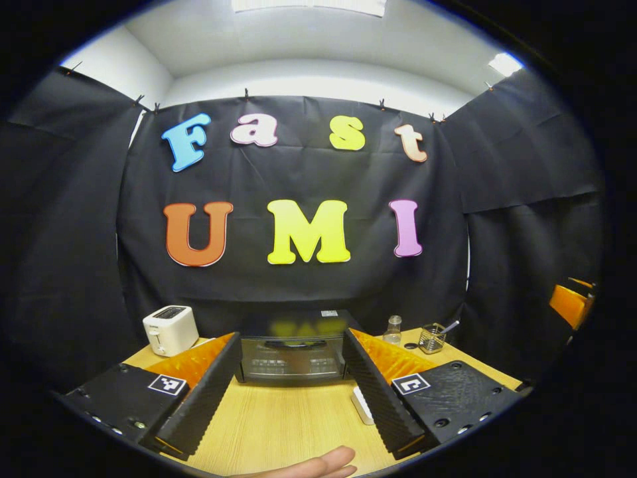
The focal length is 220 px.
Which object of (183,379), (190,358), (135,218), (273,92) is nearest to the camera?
(183,379)

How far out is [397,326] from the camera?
0.539 m

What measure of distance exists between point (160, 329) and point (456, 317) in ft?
4.435

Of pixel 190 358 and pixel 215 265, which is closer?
pixel 190 358

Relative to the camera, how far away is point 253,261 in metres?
0.785

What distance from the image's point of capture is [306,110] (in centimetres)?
89.3

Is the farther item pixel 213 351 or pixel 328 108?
pixel 328 108

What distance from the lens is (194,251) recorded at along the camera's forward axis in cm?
73.7

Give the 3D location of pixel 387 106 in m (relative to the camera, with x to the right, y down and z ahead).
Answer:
(0.440, -0.890, 0.983)

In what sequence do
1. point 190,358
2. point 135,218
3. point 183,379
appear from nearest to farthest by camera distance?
1. point 183,379
2. point 190,358
3. point 135,218

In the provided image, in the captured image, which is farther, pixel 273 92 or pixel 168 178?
pixel 273 92

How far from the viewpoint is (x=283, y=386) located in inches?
17.20

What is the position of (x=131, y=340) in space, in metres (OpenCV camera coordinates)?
(-0.827, 0.526, 0.557)

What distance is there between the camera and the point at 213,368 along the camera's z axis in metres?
0.080

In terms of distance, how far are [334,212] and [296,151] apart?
0.353 metres

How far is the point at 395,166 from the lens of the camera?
0.914 meters

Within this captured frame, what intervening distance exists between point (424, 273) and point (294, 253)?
62.3 cm

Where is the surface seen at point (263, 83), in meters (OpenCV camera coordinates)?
(-0.289, -1.066, 0.916)

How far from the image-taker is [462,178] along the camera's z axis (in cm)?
94.7

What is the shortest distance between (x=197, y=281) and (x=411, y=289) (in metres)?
0.932

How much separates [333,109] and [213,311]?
4.047ft

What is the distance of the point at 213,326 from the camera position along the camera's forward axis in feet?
2.361

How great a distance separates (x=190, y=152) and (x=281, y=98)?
1.864 feet
